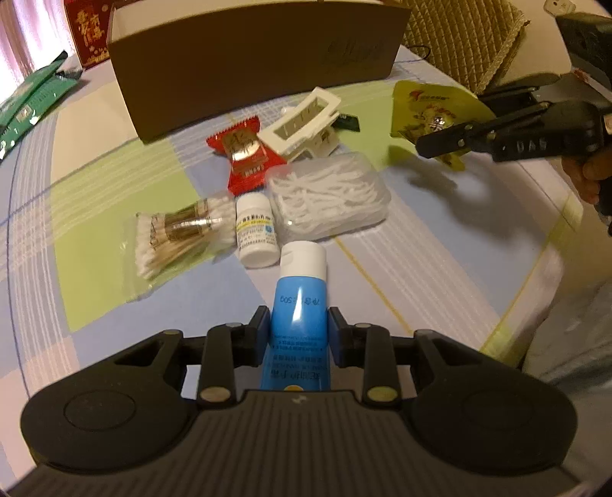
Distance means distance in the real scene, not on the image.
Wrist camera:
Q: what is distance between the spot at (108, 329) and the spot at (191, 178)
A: 14.5 cm
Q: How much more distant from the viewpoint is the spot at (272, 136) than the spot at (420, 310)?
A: 3.7 cm
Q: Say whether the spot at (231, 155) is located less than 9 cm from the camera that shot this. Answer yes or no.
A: no
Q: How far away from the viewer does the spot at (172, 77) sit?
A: 20.7 cm
